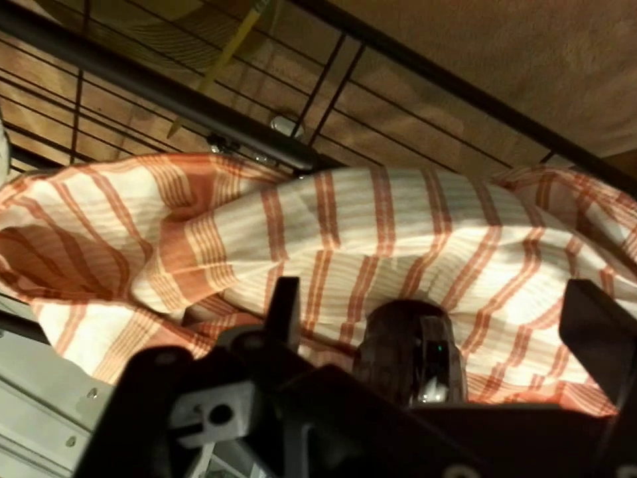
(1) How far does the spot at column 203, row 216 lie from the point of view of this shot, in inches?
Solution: 10.1
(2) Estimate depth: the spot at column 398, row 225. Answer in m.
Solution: 0.238
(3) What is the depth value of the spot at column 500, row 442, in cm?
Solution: 8.5
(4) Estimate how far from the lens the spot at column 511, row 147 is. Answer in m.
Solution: 0.559
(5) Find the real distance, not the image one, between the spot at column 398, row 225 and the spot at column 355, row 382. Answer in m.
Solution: 0.154
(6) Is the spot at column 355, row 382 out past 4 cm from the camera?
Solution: Yes.
